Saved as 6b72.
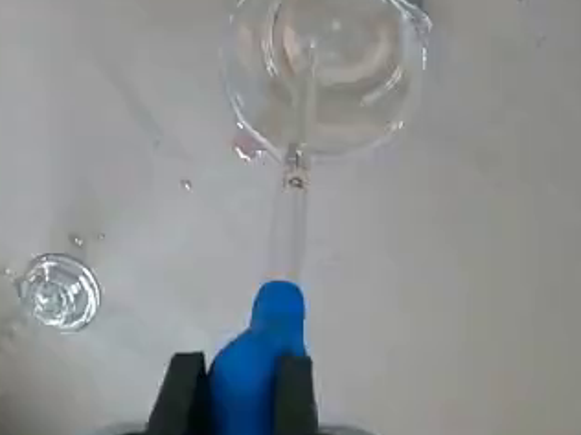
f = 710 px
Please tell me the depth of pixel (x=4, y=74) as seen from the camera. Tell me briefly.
Roughly 18.0 inches from the viewpoint.
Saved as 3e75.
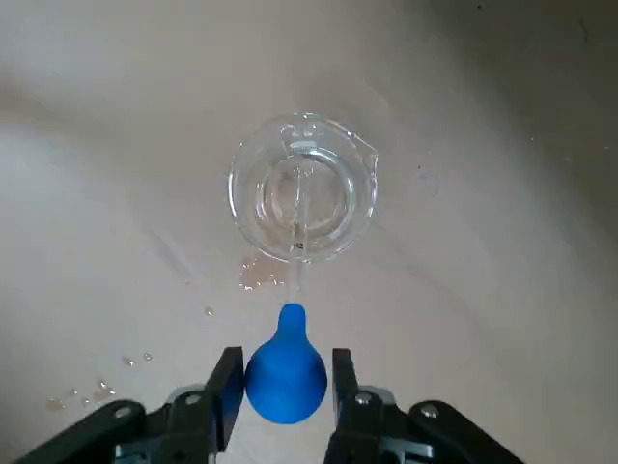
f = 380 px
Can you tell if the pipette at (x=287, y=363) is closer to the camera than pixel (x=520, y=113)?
Yes
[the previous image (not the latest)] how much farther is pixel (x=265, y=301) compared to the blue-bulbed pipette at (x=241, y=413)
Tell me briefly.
That's about 1.2 inches.
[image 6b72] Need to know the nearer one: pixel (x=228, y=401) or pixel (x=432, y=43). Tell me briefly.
Pixel (x=228, y=401) is nearer the lens.
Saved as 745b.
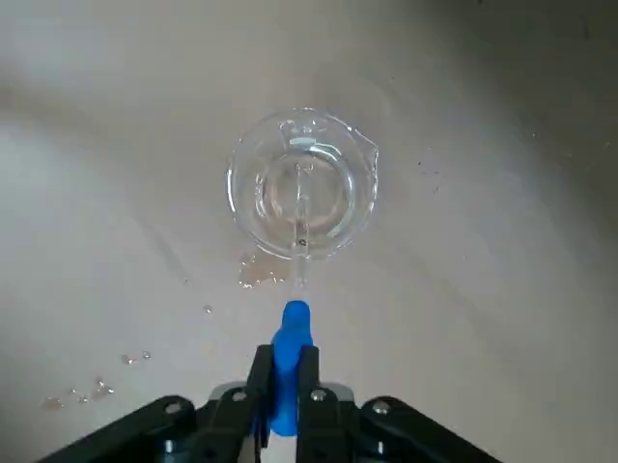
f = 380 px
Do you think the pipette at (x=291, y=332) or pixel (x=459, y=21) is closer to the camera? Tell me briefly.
Looks like the pipette at (x=291, y=332).
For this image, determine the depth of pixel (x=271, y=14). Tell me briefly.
It's roughly 13.3 inches from the lens.
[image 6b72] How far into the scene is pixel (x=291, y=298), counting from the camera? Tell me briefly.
6.9 inches from the camera.
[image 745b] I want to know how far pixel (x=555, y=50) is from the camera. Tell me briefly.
It's 13.3 inches away.
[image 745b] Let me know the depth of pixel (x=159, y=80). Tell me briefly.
It's about 13.4 inches away.
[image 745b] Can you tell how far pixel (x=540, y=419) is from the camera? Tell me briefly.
Pixel (x=540, y=419) sits about 13.8 inches away.
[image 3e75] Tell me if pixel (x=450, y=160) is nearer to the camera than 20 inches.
Yes
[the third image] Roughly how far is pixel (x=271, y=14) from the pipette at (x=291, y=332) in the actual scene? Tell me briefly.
They're about 12.0 inches apart.
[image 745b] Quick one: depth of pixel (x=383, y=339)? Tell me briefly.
Around 13.7 inches.
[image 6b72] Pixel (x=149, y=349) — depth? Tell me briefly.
Somewhere near 20.4 inches.
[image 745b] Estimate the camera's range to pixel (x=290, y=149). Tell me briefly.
Depth: 13.4 inches.
